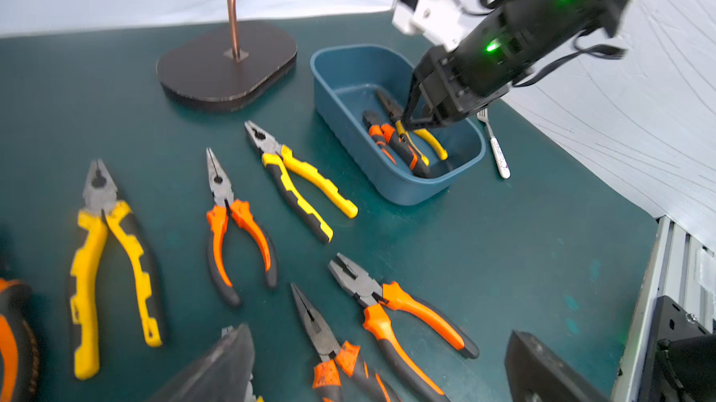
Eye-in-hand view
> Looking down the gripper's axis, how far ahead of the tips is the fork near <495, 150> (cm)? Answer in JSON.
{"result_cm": 37.8}
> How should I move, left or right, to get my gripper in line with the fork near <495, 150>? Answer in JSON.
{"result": "right"}
